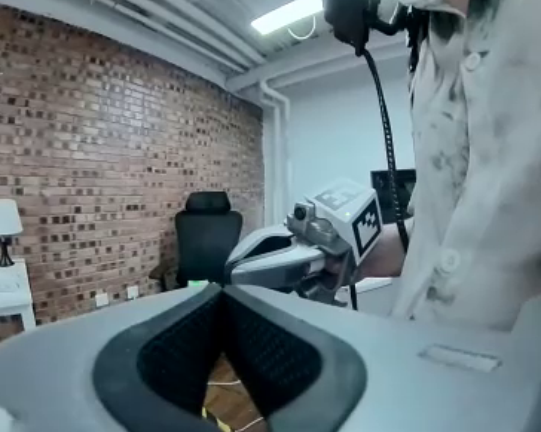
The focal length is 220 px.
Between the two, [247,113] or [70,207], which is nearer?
[70,207]

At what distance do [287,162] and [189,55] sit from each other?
161.4 cm

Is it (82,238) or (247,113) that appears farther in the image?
(247,113)

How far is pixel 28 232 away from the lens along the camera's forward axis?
0.850 meters

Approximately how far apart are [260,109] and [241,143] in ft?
2.533

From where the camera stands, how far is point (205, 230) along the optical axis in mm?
1645

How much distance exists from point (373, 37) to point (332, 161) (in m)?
1.329

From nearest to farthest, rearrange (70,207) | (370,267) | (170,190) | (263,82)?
1. (370,267)
2. (70,207)
3. (170,190)
4. (263,82)

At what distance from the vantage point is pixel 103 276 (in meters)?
1.306

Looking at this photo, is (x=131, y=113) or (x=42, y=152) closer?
(x=42, y=152)

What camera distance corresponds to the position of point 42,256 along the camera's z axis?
0.930m

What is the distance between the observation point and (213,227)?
1.656 metres

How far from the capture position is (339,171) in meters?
2.502

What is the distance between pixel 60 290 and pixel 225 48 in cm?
240.6

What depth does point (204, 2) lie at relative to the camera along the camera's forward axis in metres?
1.433

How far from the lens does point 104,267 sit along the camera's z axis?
1312 mm

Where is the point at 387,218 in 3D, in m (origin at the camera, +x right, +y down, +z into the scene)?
(1.214, 0.055, 2.327)

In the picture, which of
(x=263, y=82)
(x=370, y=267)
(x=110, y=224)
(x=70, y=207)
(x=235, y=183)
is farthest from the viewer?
(x=235, y=183)

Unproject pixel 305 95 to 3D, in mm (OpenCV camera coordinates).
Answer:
(478, -1443, 2530)

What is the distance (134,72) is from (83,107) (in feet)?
1.790

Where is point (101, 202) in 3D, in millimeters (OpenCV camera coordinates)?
(-1138, -57, 1253)

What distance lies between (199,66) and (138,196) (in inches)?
59.06

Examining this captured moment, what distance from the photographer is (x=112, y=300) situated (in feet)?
4.506
